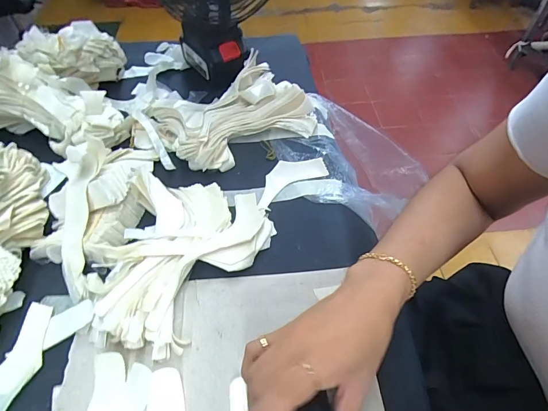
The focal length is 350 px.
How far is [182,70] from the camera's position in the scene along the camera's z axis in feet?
1.938

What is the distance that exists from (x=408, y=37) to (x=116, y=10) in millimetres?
1807

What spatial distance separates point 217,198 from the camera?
0.407 m

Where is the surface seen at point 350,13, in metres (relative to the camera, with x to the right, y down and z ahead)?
(0.469, -1.175, 2.164)

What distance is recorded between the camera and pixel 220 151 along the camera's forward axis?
0.437m

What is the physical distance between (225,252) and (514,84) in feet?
6.416

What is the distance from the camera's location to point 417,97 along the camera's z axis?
1741 millimetres

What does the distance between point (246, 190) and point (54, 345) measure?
248 millimetres

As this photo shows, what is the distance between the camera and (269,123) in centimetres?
48.2

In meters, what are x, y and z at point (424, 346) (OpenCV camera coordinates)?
(0.167, 0.157, 0.393)

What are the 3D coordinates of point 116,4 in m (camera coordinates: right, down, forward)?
(-0.983, -1.256, 2.214)

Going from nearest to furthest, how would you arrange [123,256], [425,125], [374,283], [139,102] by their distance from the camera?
1. [374,283]
2. [123,256]
3. [139,102]
4. [425,125]

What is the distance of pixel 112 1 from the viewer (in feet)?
7.196

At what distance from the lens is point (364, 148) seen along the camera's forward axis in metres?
0.580

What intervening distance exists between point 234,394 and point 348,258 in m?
0.171

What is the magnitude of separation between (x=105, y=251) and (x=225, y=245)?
0.116m

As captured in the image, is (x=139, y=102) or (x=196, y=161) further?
(x=139, y=102)

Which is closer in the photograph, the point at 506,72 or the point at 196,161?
the point at 196,161

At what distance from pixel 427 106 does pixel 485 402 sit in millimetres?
1609

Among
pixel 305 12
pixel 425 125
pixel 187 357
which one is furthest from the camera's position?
pixel 305 12

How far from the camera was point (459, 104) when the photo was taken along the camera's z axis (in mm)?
1721

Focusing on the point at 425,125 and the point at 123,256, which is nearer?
the point at 123,256

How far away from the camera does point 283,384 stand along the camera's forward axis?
0.216 metres
